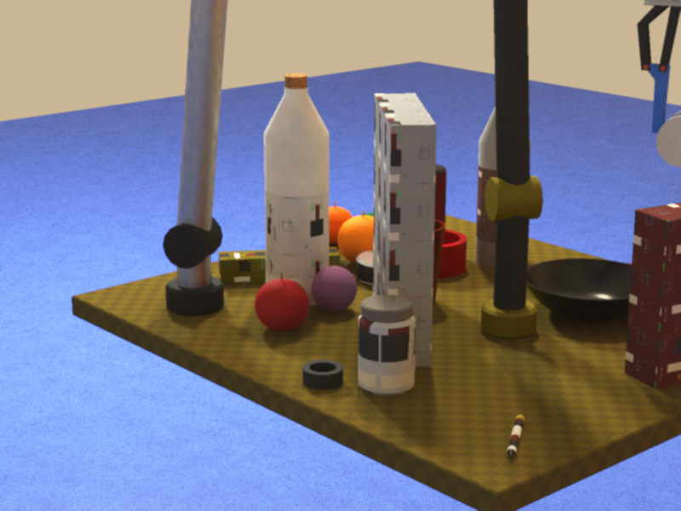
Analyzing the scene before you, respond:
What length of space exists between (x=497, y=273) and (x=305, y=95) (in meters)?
0.350

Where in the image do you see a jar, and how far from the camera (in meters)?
(386, 345), 1.556 meters

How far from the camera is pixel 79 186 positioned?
5.202 m

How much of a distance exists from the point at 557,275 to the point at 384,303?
0.431m

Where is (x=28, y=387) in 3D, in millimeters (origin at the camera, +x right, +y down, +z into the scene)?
(-751, 319, 3307)

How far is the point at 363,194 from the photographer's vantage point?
16.716 feet

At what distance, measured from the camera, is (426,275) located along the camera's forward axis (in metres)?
1.633

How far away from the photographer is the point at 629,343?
64.30 inches

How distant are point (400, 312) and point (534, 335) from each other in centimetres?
29.2

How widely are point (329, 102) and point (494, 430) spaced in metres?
5.453

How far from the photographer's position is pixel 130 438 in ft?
9.946

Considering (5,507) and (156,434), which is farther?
(156,434)

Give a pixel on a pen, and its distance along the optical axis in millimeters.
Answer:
[515, 436], 1452 millimeters

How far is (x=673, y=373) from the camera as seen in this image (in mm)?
1607

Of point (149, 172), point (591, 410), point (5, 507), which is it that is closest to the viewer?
point (591, 410)

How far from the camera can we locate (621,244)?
447.1cm

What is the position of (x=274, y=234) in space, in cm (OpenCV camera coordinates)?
(-9.0, -2.8, 186.4)

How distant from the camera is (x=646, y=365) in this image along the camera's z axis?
5.282 ft
